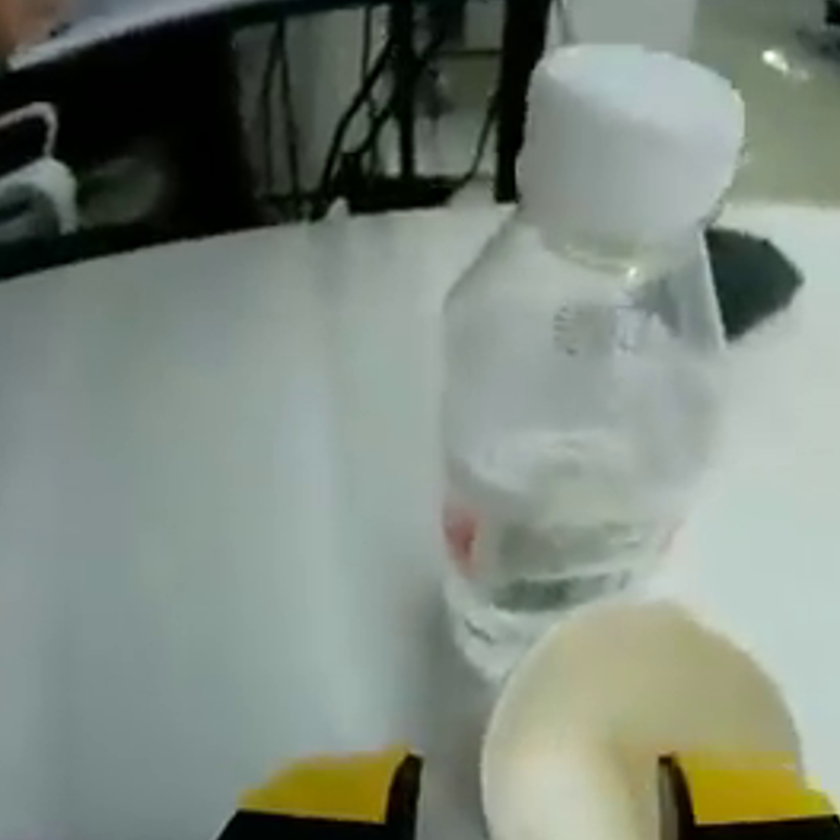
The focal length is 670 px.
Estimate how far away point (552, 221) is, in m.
0.10
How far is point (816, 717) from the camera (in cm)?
20.7
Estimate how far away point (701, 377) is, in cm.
11.7
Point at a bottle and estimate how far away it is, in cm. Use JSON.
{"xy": [577, 326], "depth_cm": 10.6}
